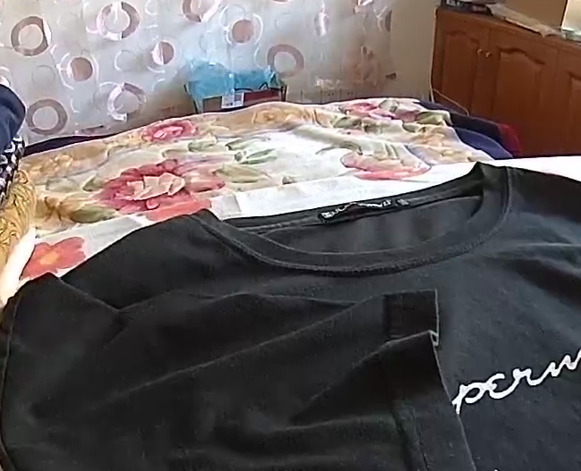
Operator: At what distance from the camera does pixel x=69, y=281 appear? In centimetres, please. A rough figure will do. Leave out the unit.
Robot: 27
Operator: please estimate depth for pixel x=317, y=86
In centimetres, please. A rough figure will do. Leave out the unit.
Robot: 216
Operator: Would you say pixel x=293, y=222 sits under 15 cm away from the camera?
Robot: No.
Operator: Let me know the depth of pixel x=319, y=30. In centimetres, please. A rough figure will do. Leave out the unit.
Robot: 206
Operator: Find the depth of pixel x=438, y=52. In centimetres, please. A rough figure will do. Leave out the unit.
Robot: 222
